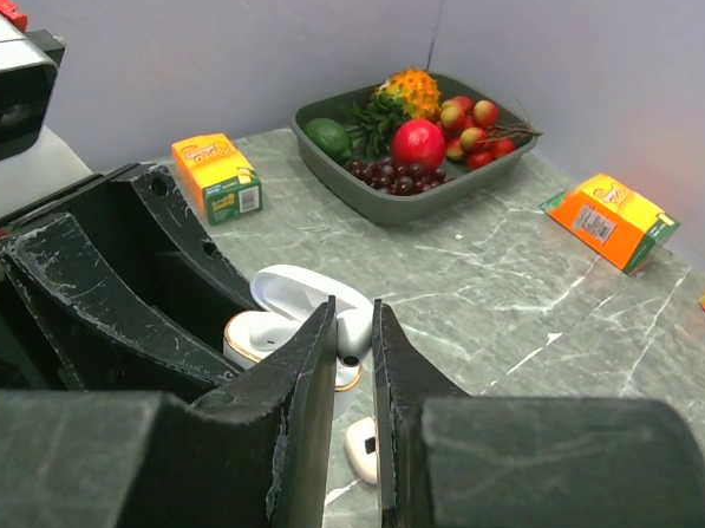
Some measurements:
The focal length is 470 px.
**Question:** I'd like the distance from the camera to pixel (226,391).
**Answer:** 80 mm

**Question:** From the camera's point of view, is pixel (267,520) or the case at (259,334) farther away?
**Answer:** the case at (259,334)

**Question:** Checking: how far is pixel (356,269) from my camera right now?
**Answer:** 557 mm

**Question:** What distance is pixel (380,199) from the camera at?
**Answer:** 564 mm

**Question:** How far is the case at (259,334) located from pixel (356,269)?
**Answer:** 386 mm

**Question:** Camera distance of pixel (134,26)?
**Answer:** 564 mm

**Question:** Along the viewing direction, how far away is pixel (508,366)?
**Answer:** 490 mm

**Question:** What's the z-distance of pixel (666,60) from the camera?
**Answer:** 574 mm

